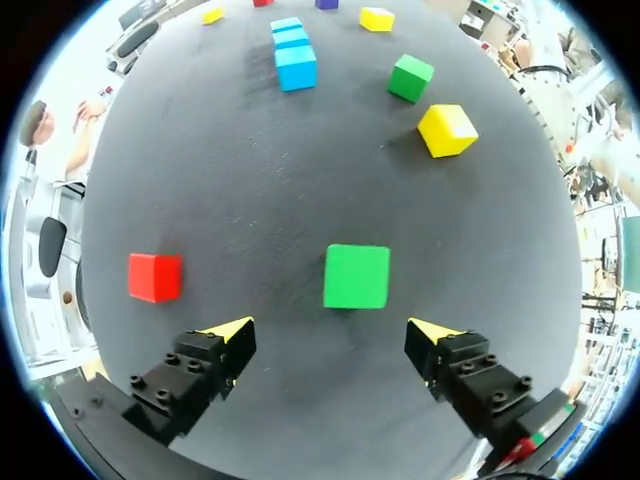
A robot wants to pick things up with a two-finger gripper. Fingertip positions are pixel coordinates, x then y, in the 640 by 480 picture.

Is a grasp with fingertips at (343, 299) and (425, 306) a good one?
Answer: No

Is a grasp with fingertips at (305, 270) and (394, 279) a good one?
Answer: Yes

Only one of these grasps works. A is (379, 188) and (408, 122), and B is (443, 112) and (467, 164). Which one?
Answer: B

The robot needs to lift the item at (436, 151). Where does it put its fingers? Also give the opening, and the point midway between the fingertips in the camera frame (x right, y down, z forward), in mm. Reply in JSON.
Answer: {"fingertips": [[413, 106], [470, 170]], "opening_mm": 69, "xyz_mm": [89, -86, 132]}

